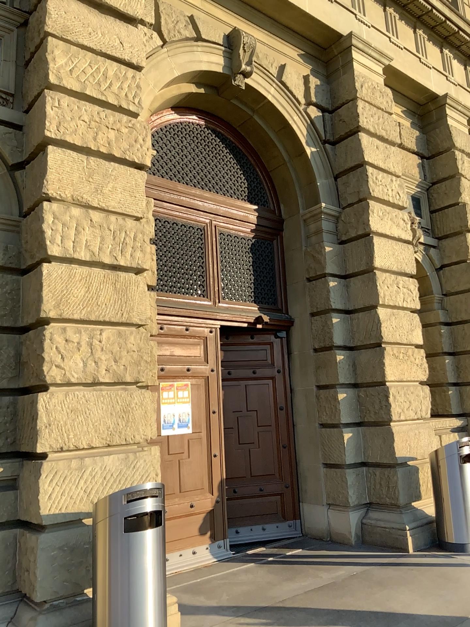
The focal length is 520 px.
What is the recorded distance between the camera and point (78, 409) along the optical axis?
4.08 metres

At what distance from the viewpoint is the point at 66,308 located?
4.14 m

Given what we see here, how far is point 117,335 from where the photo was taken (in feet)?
14.5

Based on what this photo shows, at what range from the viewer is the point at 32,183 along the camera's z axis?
15.4 feet

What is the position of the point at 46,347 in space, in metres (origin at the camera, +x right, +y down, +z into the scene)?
(-1.45, 0.32, 4.02)

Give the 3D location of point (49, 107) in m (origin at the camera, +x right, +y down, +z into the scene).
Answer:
(-1.55, -1.67, 4.36)

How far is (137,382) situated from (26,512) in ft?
4.20

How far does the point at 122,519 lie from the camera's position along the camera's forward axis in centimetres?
344

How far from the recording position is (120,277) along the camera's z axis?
178 inches

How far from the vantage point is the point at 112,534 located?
3.43 metres

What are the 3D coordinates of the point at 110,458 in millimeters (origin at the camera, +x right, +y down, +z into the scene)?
(-992, 1212, 4176)

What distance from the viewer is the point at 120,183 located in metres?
4.74

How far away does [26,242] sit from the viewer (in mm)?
4648

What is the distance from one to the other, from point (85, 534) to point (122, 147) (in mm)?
3299
